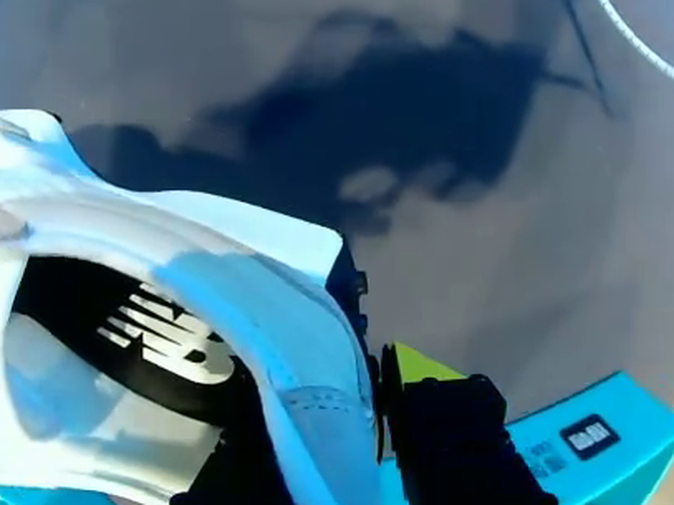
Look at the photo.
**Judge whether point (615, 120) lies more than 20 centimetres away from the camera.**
Yes.

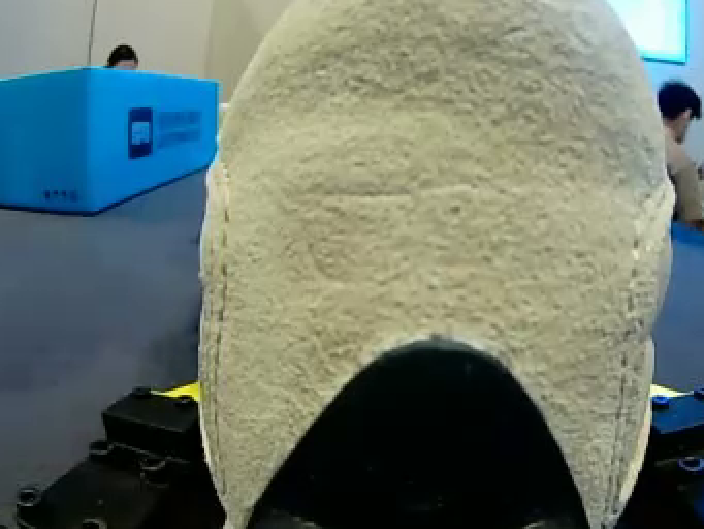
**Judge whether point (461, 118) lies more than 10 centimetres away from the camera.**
No.

